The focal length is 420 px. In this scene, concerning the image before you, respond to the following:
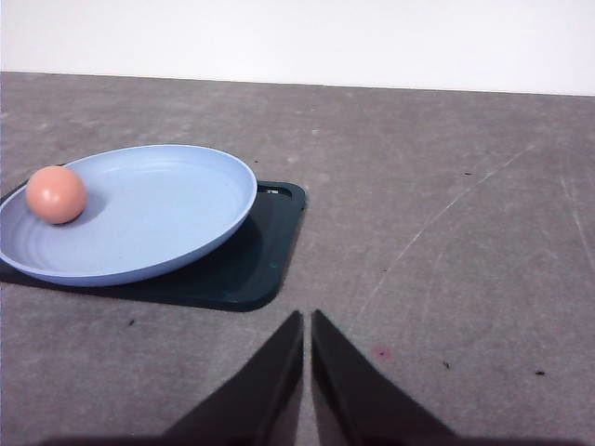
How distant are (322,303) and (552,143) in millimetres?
391

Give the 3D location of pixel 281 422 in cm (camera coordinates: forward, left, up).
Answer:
(7.6, 0.4, -3.6)

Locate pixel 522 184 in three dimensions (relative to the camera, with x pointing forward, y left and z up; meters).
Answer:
(0.425, -0.218, 0.038)

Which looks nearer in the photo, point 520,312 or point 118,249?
point 520,312

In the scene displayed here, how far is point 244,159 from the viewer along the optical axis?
1.537ft

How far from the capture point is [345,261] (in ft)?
1.062

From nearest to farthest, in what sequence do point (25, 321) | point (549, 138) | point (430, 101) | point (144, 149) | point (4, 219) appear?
point (25, 321) → point (4, 219) → point (144, 149) → point (549, 138) → point (430, 101)

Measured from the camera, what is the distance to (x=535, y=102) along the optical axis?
0.632 metres

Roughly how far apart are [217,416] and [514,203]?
1.277 feet

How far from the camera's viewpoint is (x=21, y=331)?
0.868 feet

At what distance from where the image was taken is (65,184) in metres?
0.335

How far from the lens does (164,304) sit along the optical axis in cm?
28.6

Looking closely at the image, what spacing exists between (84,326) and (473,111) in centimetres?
54.6

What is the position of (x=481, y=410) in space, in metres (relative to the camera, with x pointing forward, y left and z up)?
(0.224, -0.093, -0.100)

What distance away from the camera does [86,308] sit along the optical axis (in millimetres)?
283

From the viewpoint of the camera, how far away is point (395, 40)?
2.124 feet

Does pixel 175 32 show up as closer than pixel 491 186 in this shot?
No

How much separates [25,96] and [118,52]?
0.533 feet

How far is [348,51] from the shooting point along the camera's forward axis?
0.665 meters

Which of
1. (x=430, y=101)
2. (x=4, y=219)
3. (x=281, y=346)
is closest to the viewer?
(x=281, y=346)

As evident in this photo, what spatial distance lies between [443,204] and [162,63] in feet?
1.810

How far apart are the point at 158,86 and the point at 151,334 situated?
0.525 metres

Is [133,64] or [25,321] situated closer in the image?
[25,321]
